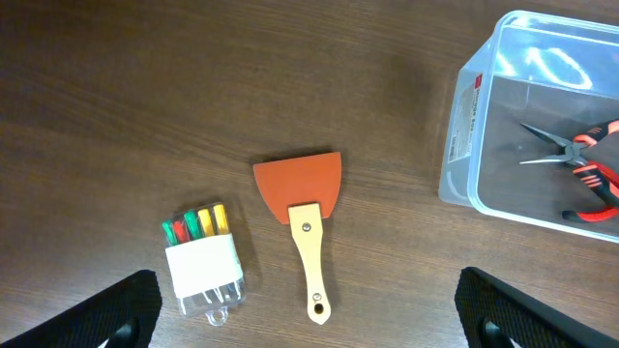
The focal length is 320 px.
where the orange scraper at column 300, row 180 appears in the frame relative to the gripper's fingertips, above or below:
above
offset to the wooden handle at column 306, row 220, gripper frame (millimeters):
left 5, down 124, forward 216
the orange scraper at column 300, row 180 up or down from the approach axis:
down
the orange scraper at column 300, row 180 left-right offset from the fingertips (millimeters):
left 11
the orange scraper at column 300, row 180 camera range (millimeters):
351
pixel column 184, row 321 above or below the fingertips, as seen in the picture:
below
